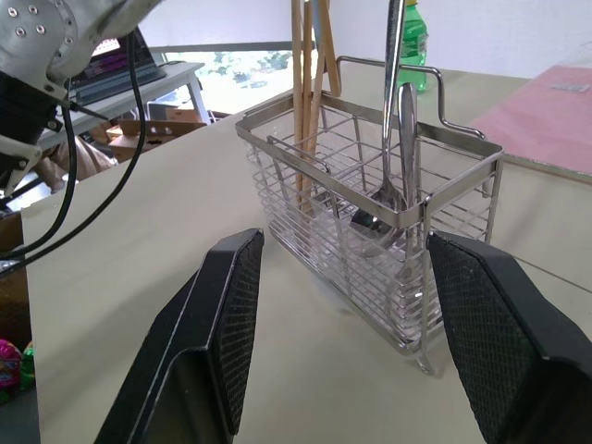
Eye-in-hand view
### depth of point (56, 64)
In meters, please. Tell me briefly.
Its depth is about 0.247 m.

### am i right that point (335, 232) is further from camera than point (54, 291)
No

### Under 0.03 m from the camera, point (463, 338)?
No

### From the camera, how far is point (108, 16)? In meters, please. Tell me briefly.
Its depth is about 0.245 m.

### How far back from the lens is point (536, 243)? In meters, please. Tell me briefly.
0.320 m from the camera.

